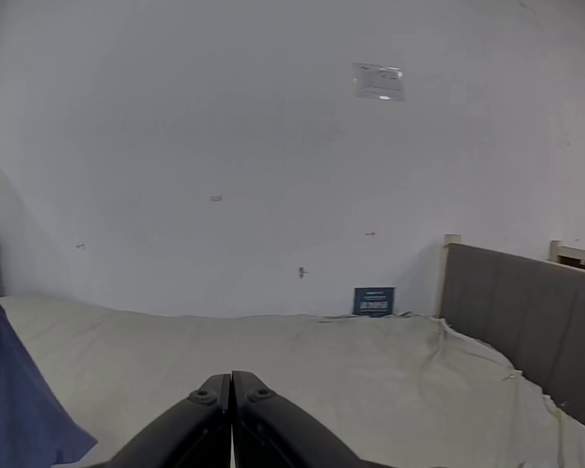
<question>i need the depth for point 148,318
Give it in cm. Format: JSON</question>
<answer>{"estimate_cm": 98.5}</answer>
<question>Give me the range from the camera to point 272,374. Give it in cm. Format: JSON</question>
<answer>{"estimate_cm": 66.4}</answer>
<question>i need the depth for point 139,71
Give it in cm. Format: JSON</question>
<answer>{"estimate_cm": 104.6}</answer>
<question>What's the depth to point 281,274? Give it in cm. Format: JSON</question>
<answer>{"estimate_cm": 114.5}</answer>
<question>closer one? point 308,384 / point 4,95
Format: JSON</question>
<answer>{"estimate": "point 308,384"}</answer>
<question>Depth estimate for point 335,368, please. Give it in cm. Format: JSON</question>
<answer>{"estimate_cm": 70.2}</answer>
